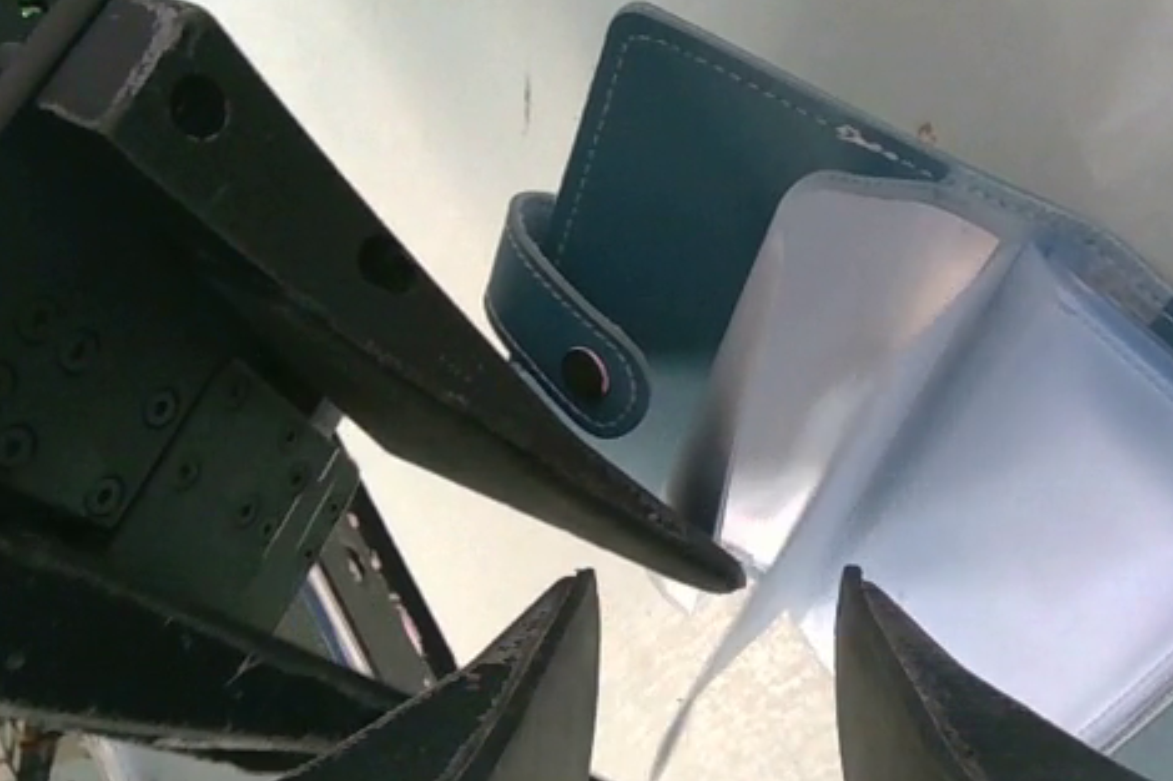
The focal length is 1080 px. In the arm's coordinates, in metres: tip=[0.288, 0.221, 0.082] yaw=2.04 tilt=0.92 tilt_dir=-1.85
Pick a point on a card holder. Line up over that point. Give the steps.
Card holder: pixel (625, 258)
Where the gripper would land: (942, 499)
Offset right in the picture ≈ -0.043 m
Offset up in the picture ≈ 0.041 m
Picture right, in the arm's axes = (cos(yaw), sin(yaw)) = (cos(2.04), sin(2.04)) = (-0.452, 0.892)
Picture up, in the arm's axes = (-sin(yaw), cos(yaw)) = (-0.892, -0.452)
Move = offset right × picture right + offset up × picture up = -0.043 × (-0.452, 0.892) + 0.041 × (-0.892, -0.452) = (-0.017, -0.057) m
New position = tip + move = (0.288, 0.221) + (-0.017, -0.057) = (0.271, 0.164) m
Length of the move = √((-0.017)² + (-0.057)²) = 0.059 m
Lined up to begin with (within 0.02 m)? 0.059 ≥ 0.02, so no
